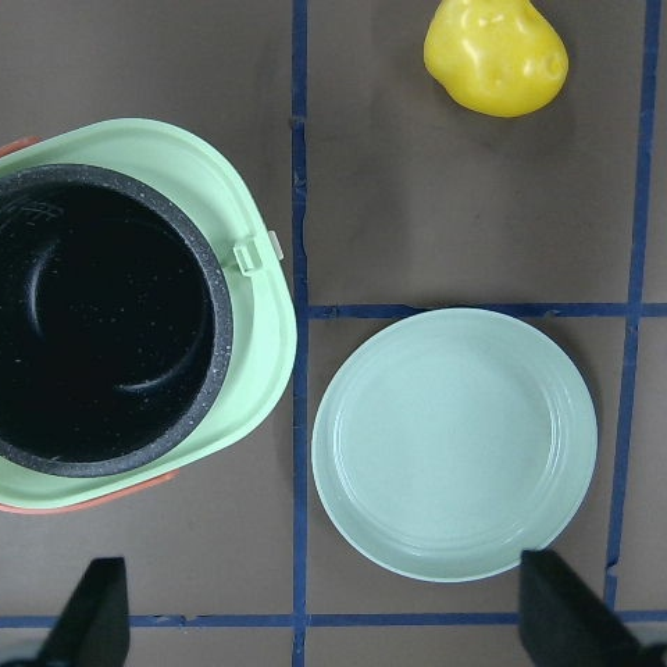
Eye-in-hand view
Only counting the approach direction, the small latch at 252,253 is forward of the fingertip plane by 5.5 inches.
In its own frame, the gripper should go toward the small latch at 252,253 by 0.8 inches left and 3.2 inches up.
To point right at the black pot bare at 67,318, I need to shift 5.6 inches left and 1.7 inches up.
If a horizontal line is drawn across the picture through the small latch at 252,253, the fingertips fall below it.
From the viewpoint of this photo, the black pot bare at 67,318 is 16.2 inches away.
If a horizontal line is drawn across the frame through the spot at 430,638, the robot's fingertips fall above it.
